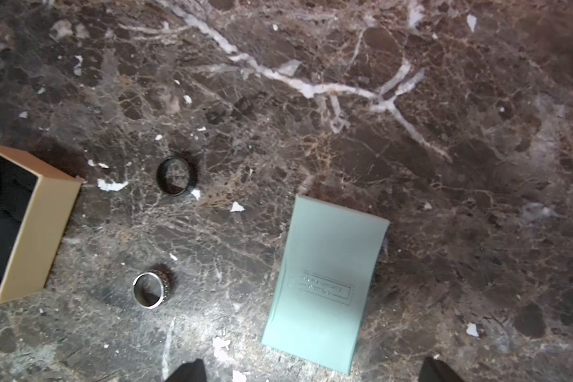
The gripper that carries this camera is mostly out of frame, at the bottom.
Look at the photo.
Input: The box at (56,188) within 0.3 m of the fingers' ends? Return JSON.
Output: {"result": true}
